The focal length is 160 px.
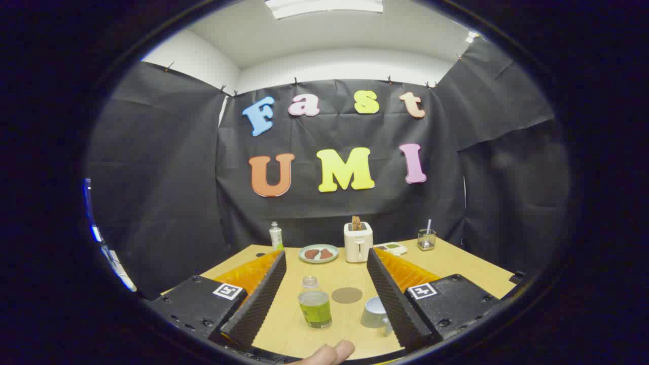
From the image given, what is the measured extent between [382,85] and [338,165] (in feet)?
2.92

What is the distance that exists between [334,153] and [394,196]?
492 mm

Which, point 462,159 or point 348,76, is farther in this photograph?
point 348,76

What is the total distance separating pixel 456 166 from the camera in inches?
37.76

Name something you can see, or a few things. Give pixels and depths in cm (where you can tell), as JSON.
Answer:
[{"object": "tabletop", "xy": [456, 263]}, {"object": "coaster", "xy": [347, 295], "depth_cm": 39.7}, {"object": "juice bottle", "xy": [315, 302], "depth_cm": 22.0}, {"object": "white toaster", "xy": [358, 242], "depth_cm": 64.8}, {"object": "small white bottle", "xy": [276, 235], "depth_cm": 73.6}, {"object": "clear glass", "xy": [426, 240]}]

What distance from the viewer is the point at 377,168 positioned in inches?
39.57

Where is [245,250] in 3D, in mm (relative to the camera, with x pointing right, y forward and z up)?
(-464, 754, -414)

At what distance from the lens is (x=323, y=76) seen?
1084 mm

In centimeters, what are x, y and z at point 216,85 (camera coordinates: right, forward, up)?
(-97.7, 86.5, 99.2)

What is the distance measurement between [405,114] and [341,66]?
78.0 cm

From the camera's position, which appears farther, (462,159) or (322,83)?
(322,83)

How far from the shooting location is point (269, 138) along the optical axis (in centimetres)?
103.8

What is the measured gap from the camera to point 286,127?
1.05 m

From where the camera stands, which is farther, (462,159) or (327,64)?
(327,64)

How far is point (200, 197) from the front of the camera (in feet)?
2.51

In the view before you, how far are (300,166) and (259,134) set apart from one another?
1.399ft

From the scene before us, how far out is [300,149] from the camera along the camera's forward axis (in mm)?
1031

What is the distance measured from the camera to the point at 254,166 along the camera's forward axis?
1008 millimetres
